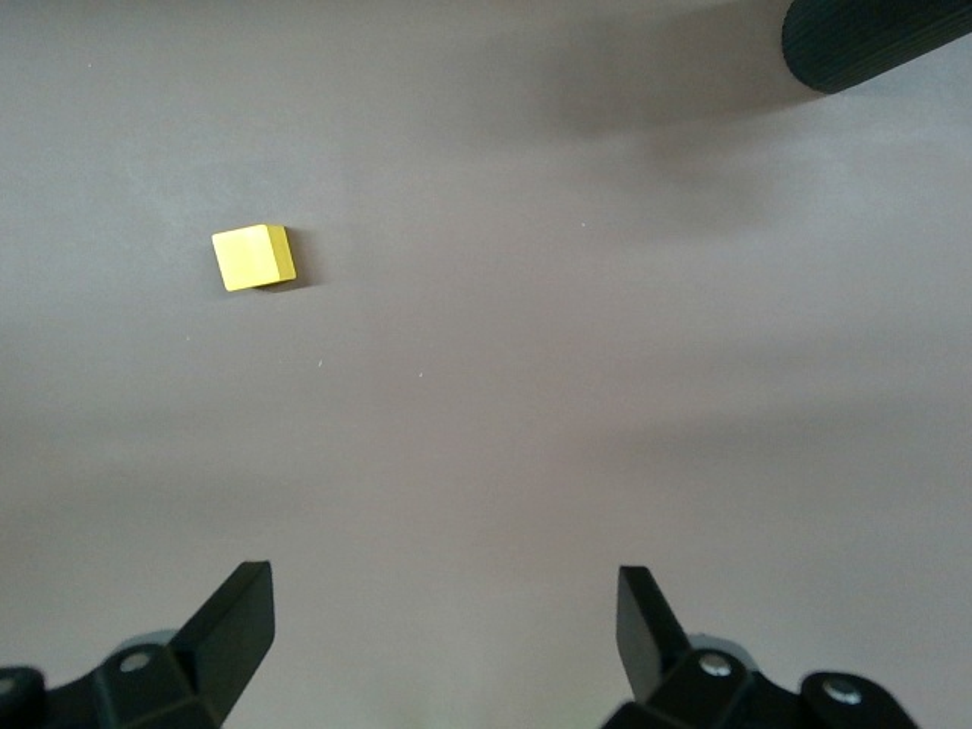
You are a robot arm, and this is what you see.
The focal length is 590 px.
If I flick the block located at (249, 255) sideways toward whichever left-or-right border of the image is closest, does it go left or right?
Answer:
Left
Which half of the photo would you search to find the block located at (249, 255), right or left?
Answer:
Left
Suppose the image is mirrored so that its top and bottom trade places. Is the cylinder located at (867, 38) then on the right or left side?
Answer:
Right
